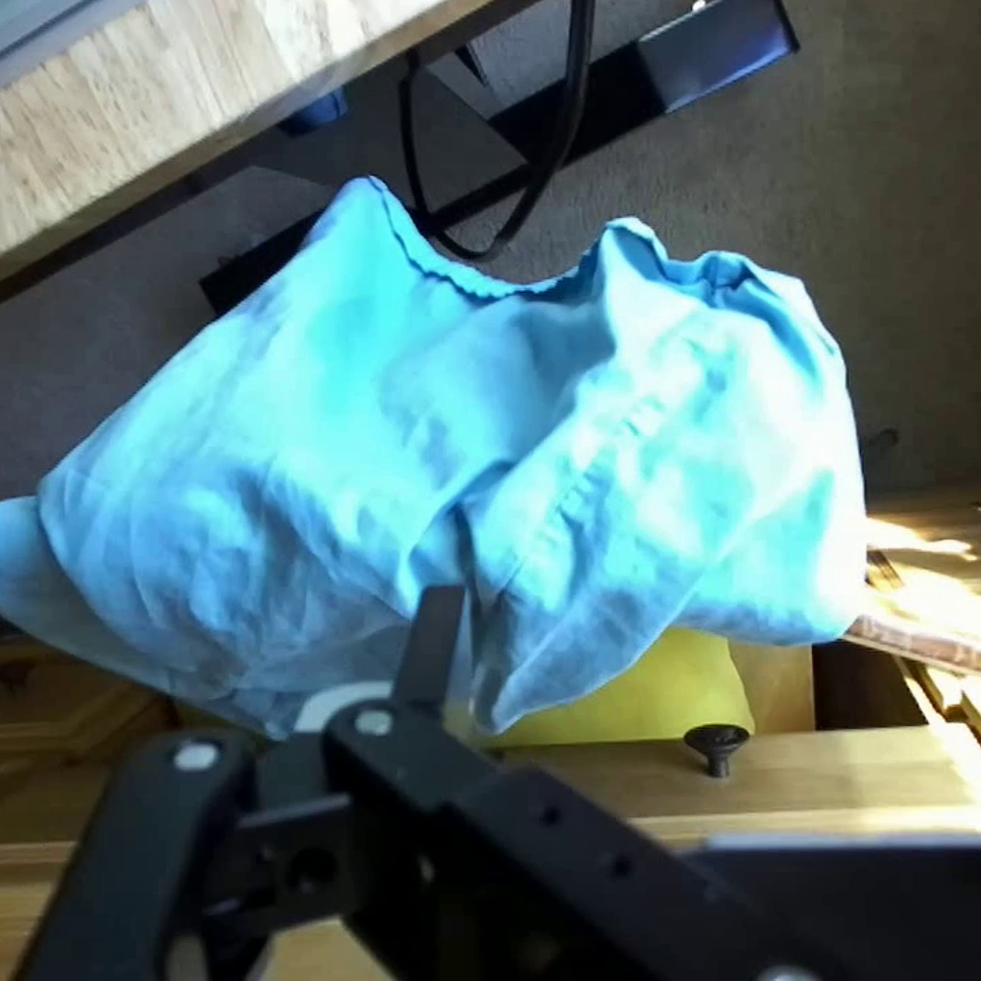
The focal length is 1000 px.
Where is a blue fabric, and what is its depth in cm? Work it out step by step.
Position in the image: (497, 478)
Edges: (68, 453), (861, 464)
Size in the image = sqrt((861 - 68)^2 + (464 - 453)^2) = 793 px
Real size: about 26.7 cm
Depth = focal length * real size / size in the image = 1000 * 26.7 / 793 = 33.7 cm
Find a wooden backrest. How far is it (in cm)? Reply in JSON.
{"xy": [931, 642], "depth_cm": 60.1}
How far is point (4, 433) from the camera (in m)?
1.23
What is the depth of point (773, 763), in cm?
48.3
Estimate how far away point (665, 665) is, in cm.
50.0
